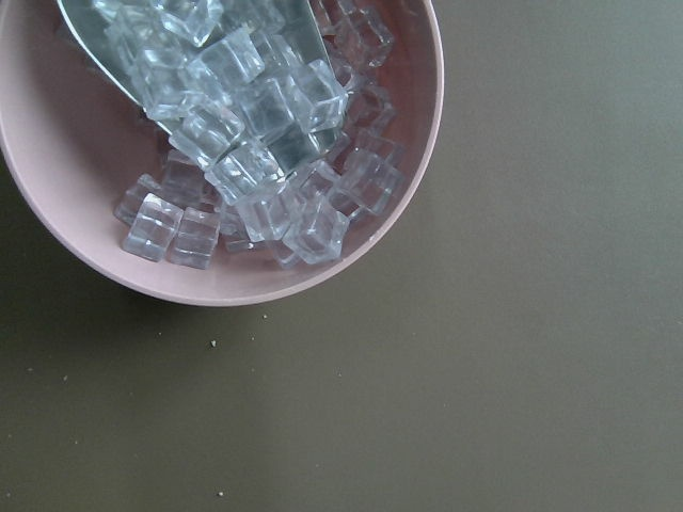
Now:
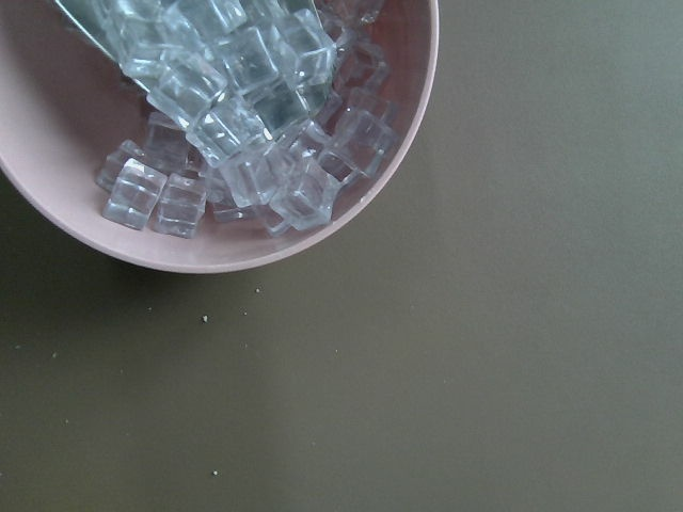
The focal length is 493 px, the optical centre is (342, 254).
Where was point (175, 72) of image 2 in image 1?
[196, 116]
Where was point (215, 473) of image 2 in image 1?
[220, 494]
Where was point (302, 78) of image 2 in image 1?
[315, 123]
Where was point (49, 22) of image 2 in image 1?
[73, 64]
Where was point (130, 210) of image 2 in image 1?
[148, 242]
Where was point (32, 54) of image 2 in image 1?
[57, 94]
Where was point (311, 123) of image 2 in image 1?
[322, 162]
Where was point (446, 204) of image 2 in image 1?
[447, 235]
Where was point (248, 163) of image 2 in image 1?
[263, 202]
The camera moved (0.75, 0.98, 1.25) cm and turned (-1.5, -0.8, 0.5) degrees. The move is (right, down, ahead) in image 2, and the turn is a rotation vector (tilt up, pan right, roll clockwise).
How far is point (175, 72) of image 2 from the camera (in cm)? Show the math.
In image 1: (196, 116)
Lens distortion: small
Without the rotation = (196, 116) rotated by (1.5, 0.8, -0.5) degrees = (201, 104)
Disparity in y = 104 - 72 = 32 px
Pixels from centre = 104 - 254 = -150 px
Depth = (focal length * move down - pixels from centre * move ahead) / disparity = (493 * 0.98 - (-150) * 1.25) / 32 = (483.14 - (-187.5)) / 32 = 670.64 / 32 = 21.0 cm
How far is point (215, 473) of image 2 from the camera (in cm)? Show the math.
In image 1: (220, 494)
Lens distortion: small
Without the rotation = (220, 494) rotated by (1.5, 0.8, -0.5) degrees = (231, 478)
Disparity in x = 231 - 215 = 16 px
Pixels from centre = 231 - 342 = -111 px
Depth = (focal length * move right - pixels from centre * move ahead) / disparity = (493 * 0.75 - (-111) * 1.25) / 16 = (369.75 - (-138.75)) / 16 = 508.5 / 16 = 31.8 cm
